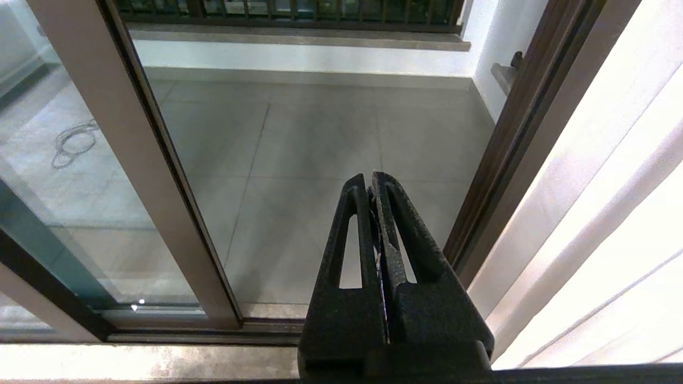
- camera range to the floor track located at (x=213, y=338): 118.6 cm
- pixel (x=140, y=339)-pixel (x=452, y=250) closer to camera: pixel (x=452, y=250)
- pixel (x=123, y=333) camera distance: 122.5 cm
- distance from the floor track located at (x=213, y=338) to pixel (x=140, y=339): 27.5 cm
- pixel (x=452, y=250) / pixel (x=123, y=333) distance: 119.6 cm
